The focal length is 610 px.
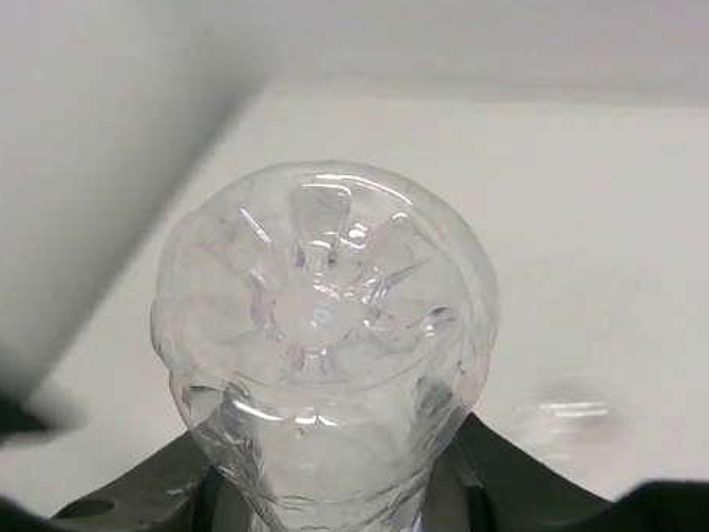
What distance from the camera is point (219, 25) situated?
94.9 centimetres

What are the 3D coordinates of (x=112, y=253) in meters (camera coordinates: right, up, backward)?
(-0.367, 0.018, -0.920)

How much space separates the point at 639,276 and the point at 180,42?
2.456 feet

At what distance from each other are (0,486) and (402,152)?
2.030ft

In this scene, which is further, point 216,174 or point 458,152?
point 216,174

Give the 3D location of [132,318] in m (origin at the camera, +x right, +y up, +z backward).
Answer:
(-0.282, -0.067, -0.768)

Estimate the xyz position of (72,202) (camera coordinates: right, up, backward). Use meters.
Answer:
(-0.399, 0.089, -0.858)

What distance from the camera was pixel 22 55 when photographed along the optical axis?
773 mm

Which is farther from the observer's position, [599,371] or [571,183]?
[571,183]

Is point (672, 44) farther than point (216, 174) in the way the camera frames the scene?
No

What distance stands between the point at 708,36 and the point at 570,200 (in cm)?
18.6

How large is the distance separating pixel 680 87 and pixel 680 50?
44 millimetres

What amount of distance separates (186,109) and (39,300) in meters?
0.369

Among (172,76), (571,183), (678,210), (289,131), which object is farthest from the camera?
(172,76)

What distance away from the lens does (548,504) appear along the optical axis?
0.233ft

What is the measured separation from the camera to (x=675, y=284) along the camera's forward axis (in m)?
0.513

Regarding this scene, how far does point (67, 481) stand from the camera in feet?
2.157

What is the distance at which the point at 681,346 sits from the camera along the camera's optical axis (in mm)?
481

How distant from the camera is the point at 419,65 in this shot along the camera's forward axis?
794 millimetres

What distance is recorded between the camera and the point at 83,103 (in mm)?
845

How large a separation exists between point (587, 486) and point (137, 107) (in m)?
0.786

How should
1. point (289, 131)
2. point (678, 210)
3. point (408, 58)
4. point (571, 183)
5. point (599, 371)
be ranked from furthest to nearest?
point (289, 131) → point (408, 58) → point (571, 183) → point (678, 210) → point (599, 371)

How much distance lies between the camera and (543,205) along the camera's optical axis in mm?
613
